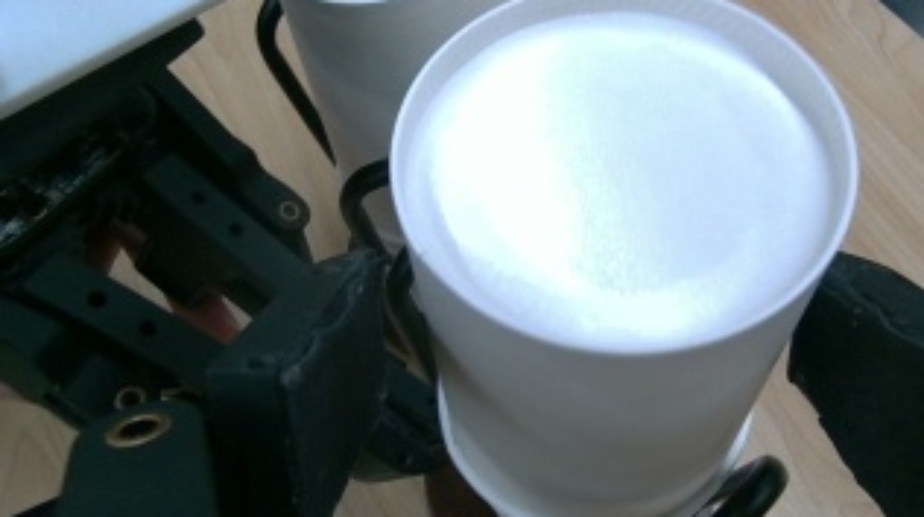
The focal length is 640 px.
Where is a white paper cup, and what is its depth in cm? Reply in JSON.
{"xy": [627, 150], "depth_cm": 9.7}
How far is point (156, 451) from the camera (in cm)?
6.1
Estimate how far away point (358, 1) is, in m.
0.14
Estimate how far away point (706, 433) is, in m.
0.10
